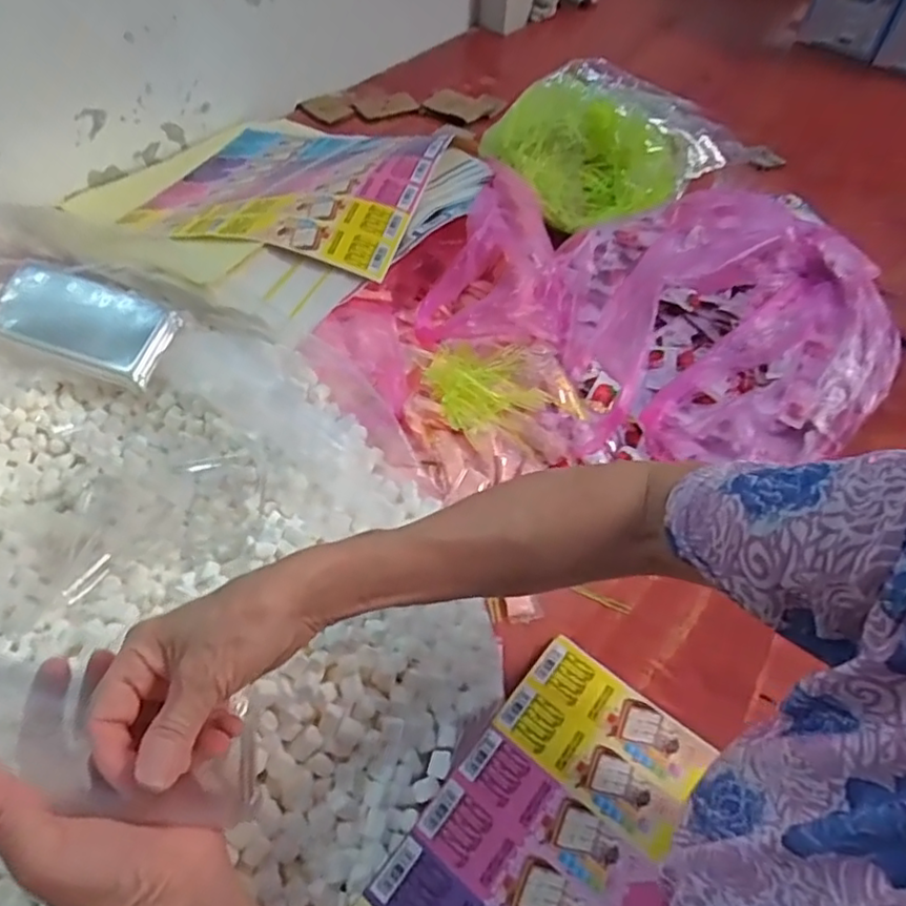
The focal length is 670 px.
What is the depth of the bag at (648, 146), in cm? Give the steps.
Endpoints: (480, 142), (781, 163)
Real span ~ 33.1 cm
Span in pixels = sqrt((781 - 480)**2 + (163 - 142)**2) = 302 px
Distance = focal length * real span / span in pixels = 670 * 33.1 / 302 = 73.4 cm
